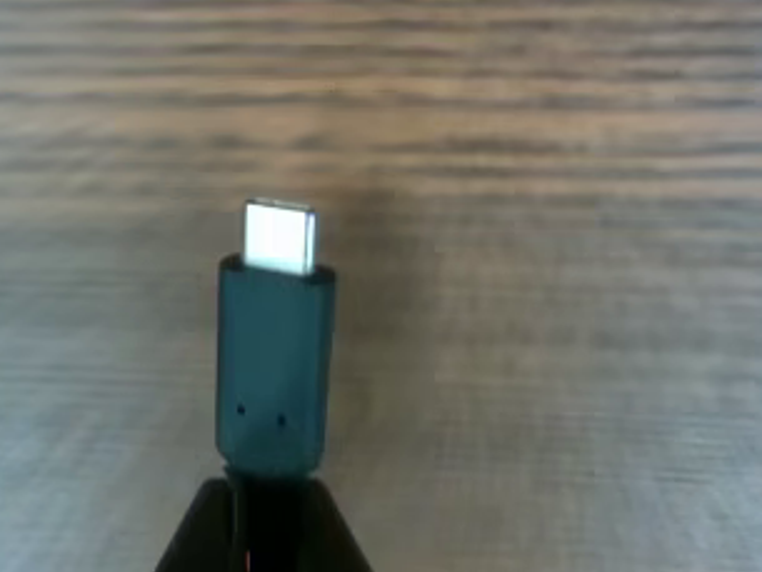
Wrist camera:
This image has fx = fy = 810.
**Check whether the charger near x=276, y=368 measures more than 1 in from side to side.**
no

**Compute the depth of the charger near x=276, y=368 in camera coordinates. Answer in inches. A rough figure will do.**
4

